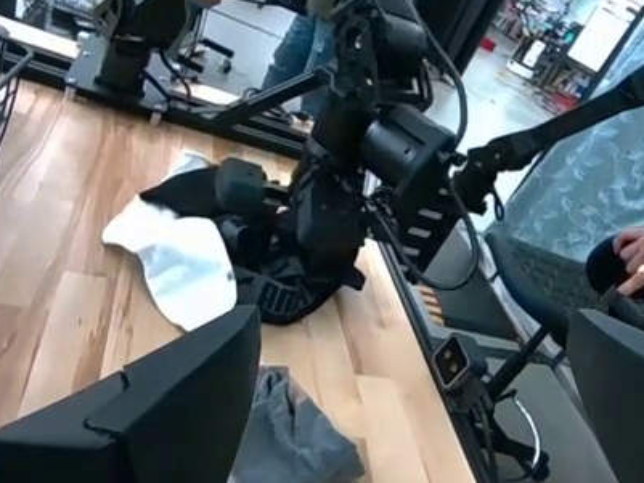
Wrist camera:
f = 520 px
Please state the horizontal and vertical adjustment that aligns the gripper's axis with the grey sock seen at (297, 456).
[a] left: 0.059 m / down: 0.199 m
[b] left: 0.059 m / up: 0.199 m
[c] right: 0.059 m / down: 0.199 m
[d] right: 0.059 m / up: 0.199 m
a
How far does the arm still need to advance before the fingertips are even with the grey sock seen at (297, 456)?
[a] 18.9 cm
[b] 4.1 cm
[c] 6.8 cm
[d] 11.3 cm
a
